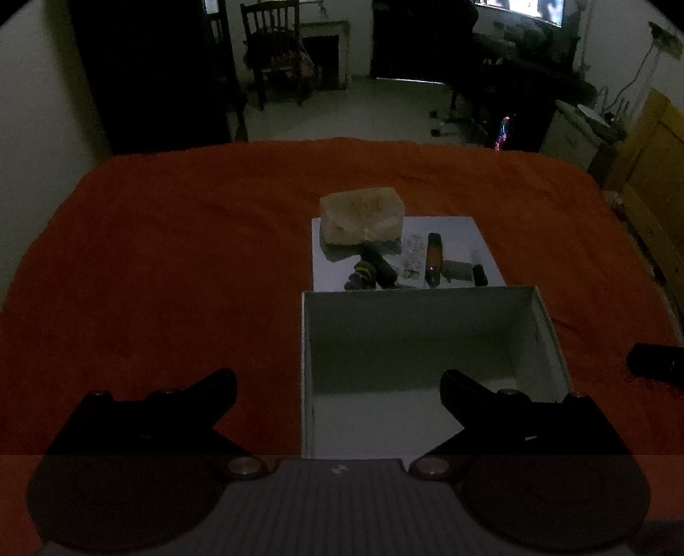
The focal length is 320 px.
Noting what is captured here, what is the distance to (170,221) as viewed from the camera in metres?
0.698

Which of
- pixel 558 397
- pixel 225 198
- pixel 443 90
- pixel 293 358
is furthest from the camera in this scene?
pixel 443 90

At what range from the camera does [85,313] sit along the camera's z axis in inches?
21.31

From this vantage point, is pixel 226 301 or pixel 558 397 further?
pixel 226 301

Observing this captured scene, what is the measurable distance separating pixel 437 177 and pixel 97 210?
1004mm

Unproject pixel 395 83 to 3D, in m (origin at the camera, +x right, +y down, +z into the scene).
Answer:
(0.549, -2.167, 2.602)

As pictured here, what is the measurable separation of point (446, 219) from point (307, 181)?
358 millimetres

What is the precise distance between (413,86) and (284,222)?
9.353 feet

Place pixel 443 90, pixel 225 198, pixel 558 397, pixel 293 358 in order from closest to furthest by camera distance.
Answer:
1. pixel 558 397
2. pixel 293 358
3. pixel 225 198
4. pixel 443 90

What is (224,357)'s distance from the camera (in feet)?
1.652

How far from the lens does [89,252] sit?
2.110 ft

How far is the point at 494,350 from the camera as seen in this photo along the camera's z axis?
1.645ft

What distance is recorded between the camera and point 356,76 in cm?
256.4

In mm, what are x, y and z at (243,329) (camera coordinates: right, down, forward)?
(-166, 46, 533)

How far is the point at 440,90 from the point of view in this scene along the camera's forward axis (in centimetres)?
246.3

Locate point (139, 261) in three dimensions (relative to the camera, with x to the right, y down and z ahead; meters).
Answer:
(-0.456, -0.091, 0.621)

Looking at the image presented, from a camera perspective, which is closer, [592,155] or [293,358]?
[293,358]

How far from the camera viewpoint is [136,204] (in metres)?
0.746

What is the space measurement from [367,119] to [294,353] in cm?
226.8

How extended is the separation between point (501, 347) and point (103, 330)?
2.502ft

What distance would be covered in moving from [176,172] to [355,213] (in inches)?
25.34

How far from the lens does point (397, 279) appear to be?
1.758ft

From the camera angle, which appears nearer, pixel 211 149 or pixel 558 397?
pixel 558 397
